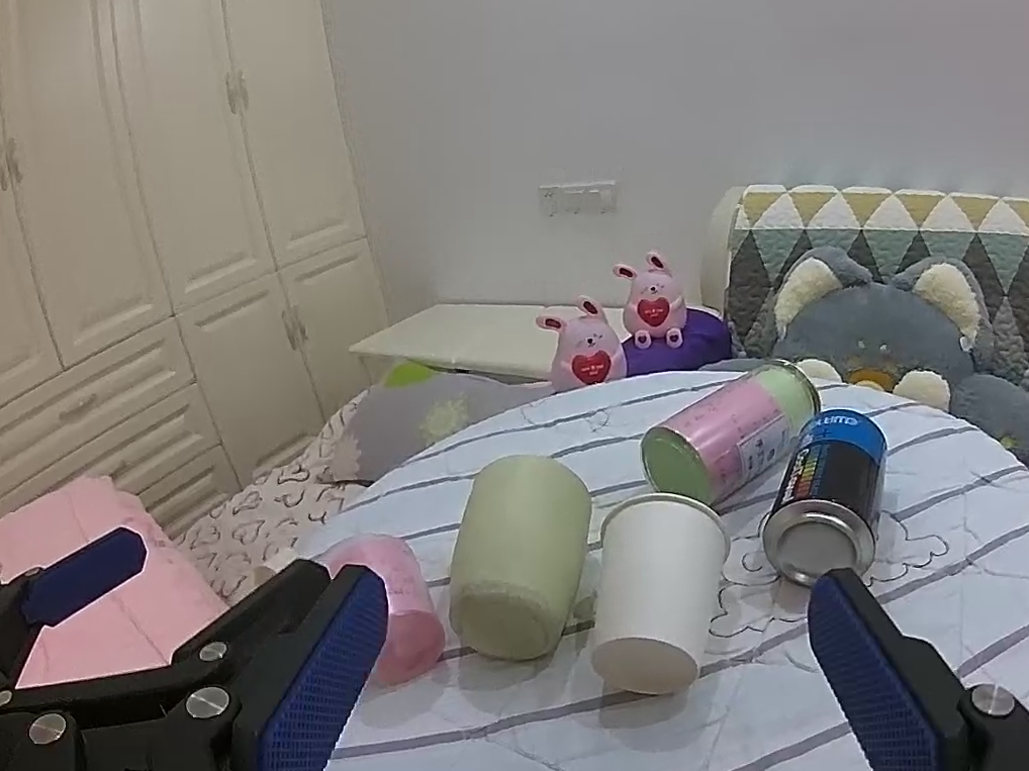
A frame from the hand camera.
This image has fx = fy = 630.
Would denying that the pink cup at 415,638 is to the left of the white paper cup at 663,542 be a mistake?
Yes
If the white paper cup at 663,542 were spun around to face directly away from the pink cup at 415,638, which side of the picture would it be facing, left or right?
Right
